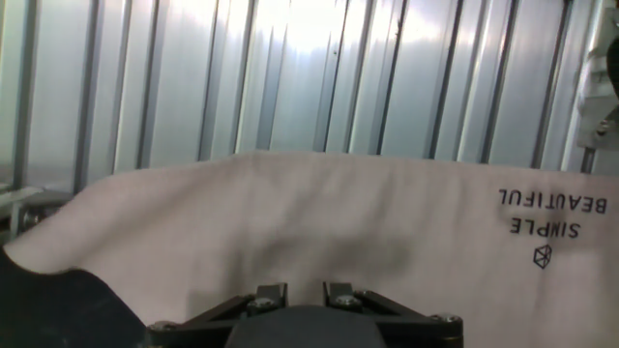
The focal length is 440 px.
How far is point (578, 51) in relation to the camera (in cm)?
31.2

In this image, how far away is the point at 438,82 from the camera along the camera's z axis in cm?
30.9

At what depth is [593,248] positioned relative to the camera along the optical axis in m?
0.327

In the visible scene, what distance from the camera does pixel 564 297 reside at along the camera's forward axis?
329 millimetres

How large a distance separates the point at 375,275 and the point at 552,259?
0.132 m

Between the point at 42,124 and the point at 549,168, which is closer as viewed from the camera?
the point at 42,124

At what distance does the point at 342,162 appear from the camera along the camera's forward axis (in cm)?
30.8

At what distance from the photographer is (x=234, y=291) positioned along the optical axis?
0.311 meters

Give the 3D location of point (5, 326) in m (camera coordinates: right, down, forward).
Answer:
(-0.214, 0.109, 0.303)

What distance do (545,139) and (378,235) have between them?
5.49 inches

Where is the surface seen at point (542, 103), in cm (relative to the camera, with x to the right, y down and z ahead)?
(16.5, -4.8, 31.5)

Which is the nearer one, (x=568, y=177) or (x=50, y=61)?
(x=50, y=61)

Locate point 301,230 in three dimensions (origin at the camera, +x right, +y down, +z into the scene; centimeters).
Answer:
(-0.8, 4.3, 31.1)

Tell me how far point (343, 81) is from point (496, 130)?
11.6 centimetres

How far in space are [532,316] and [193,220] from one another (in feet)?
0.851

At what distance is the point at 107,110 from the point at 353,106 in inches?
6.60

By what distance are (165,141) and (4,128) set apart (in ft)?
0.349

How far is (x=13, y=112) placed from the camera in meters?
0.293

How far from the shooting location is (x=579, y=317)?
0.333 m

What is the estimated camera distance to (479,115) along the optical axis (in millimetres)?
313
